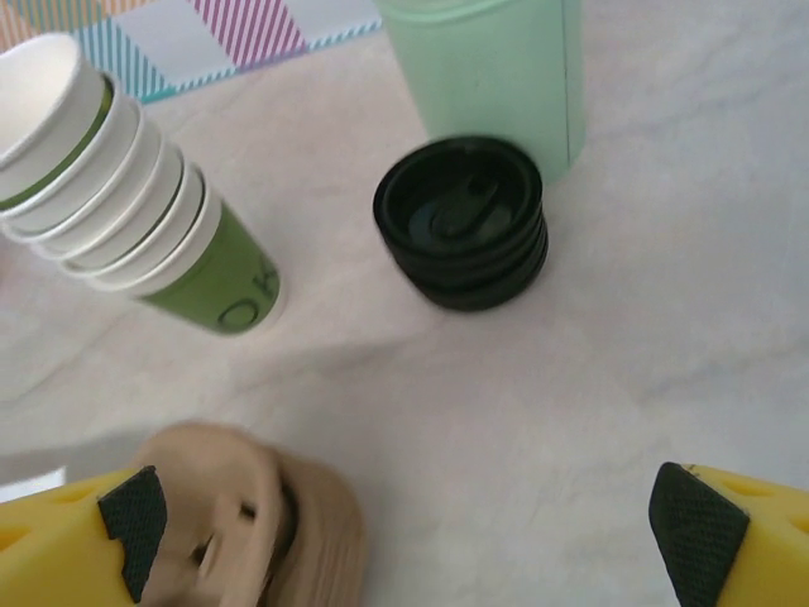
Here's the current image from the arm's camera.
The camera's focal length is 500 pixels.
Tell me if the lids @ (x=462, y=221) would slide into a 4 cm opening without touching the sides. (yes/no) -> no
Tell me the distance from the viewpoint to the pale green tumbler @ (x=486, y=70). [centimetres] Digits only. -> 25.1
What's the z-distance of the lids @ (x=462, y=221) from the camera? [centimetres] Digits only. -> 27.4
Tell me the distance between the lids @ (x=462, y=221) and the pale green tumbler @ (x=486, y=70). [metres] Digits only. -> 0.078
